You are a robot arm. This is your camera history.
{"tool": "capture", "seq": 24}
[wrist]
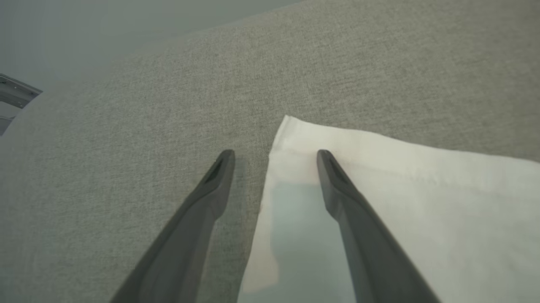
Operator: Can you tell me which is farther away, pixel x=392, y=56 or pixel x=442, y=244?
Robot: pixel x=392, y=56
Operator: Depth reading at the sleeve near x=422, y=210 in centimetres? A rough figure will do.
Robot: 9 cm
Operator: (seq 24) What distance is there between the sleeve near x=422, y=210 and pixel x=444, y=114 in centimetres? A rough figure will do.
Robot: 5 cm
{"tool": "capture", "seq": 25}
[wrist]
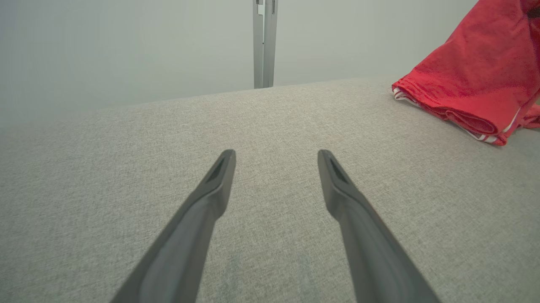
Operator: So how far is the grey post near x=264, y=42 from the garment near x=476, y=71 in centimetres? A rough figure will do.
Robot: 52 cm
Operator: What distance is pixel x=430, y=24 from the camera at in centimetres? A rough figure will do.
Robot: 83 cm
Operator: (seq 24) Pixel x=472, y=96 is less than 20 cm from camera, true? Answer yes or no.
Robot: yes
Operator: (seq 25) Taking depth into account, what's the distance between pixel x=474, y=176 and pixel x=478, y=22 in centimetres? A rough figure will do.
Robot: 24 cm
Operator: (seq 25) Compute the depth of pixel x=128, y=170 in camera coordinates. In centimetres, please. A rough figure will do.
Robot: 20 cm
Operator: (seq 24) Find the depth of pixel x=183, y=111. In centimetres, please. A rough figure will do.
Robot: 14 cm
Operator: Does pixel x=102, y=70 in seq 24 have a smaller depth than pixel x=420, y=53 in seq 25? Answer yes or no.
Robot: yes
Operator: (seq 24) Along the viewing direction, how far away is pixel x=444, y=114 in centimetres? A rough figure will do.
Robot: 10 cm
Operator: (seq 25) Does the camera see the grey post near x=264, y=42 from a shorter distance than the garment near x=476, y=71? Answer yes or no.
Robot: no
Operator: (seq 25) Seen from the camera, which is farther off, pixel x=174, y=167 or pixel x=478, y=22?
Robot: pixel x=478, y=22
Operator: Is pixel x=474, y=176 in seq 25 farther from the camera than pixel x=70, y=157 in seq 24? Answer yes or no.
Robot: yes
